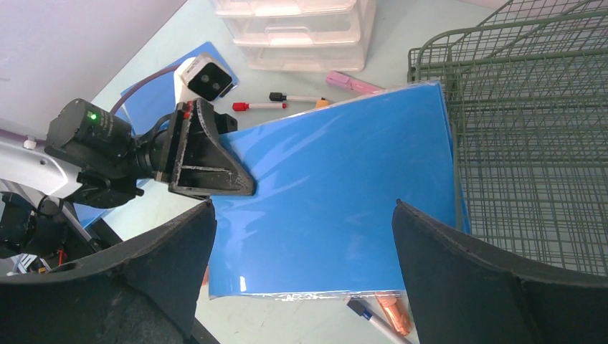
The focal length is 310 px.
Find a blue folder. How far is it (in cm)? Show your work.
Pixel: (353, 155)
Edges: (212, 199), (454, 184)
Apparent size = √((454 − 212)² + (199 − 184)²) = 242 px
Physical size ≈ 21.4 cm
Depth = focal length × physical size ÷ apparent size = 310 × 21.4 ÷ 242 = 27.4 cm
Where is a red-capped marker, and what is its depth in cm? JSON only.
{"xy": [239, 107], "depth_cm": 58.0}
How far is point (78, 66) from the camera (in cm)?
73.1
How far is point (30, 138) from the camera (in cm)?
32.7
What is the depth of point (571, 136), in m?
0.420
